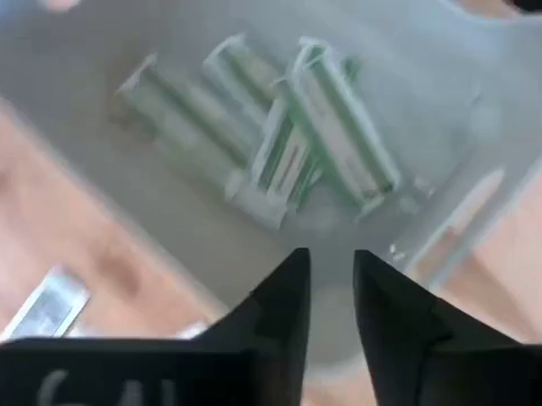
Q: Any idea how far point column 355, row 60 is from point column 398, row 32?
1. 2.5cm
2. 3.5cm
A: 1
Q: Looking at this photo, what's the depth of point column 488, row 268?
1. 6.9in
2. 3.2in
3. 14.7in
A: 1
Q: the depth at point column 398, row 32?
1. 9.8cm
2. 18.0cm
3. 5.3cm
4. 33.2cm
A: 2
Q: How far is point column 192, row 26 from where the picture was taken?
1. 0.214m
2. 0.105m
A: 1
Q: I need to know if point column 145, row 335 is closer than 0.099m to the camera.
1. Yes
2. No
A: 2
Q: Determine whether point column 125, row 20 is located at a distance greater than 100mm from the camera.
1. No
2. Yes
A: 2
